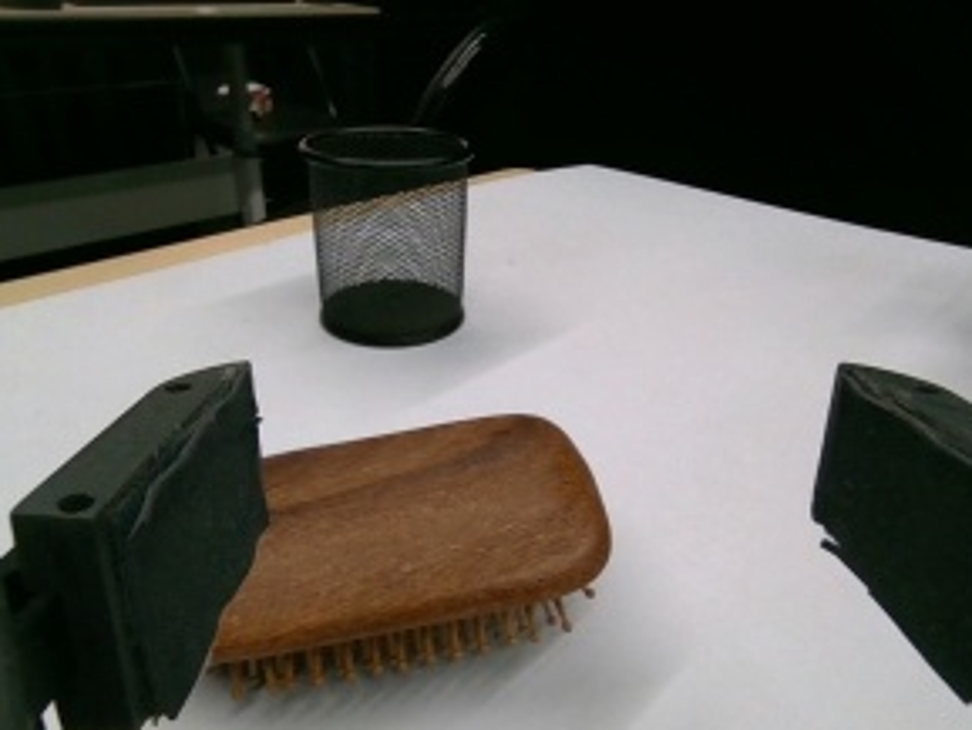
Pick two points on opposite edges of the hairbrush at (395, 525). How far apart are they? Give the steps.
Real span ≈ 7.0 cm
Edges: (379, 439), (422, 663)
Apparent span = √((422 − 379)² + (663 − 439)²) = 228 px
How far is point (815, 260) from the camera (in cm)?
54.4
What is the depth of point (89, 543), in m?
0.07
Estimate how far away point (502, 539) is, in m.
0.20
